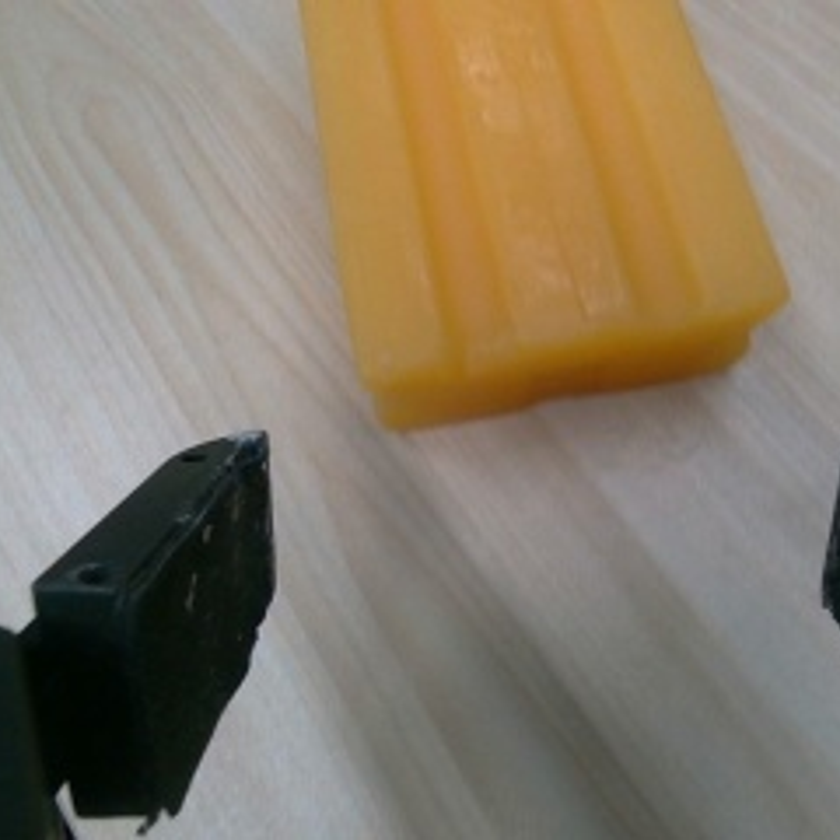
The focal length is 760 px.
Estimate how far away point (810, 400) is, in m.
0.145
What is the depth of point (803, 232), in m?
0.156
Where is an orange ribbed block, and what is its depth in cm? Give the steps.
Location: (554, 253)
Edge pixels: (333, 218), (733, 146)
Apparent size = sqrt((733 - 333)^2 + (218 - 146)^2) = 406 px
True size ≈ 7.1 cm
Distance from the camera = focal length * true size / apparent size = 760 * 7.1 / 406 = 13.3 cm
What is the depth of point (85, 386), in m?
0.154
